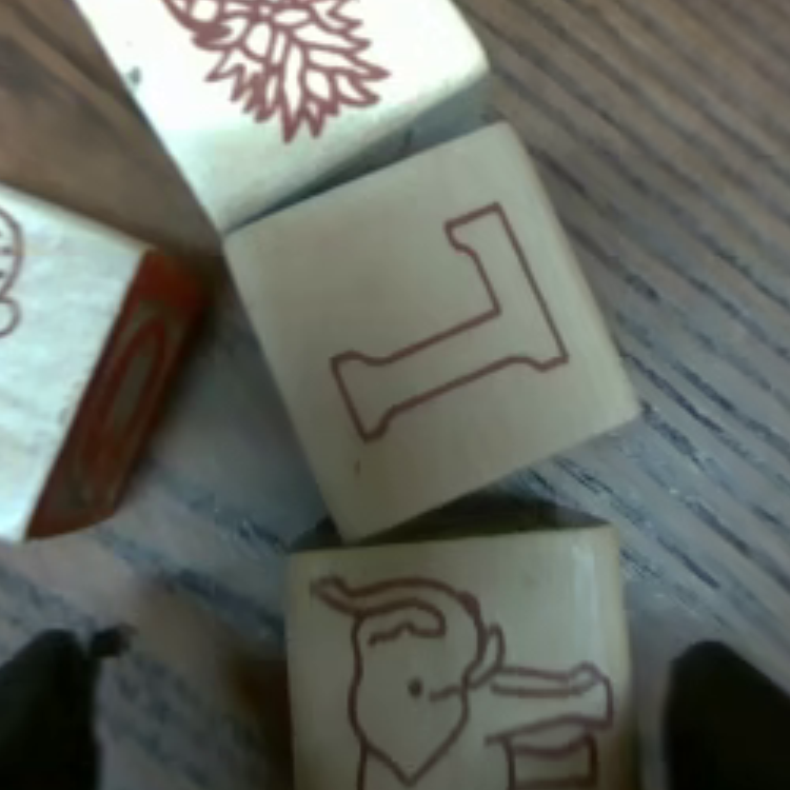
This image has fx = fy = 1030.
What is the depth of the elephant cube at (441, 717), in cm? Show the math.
True size ≈ 2.9 cm
Edge pixels: (295, 728), (632, 704)
Apparent size = sqrt((632 - 295)^2 + (728 - 704)^2) = 338 px
Distance from the camera = focal length * true size / apparent size = 1030 * 2.9 / 338 = 8.8 cm
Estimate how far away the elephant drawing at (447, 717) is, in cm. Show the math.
True size ≈ 2.2 cm
Edge pixels: (351, 726), (612, 704)
Apparent size = sqrt((612 - 351)^2 + (726 - 704)^2) = 262 px
Distance from the camera = focal length * true size / apparent size = 1030 * 2.2 / 262 = 8.6 cm
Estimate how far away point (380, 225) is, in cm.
9.3
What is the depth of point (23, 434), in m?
0.09
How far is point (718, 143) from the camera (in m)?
0.12
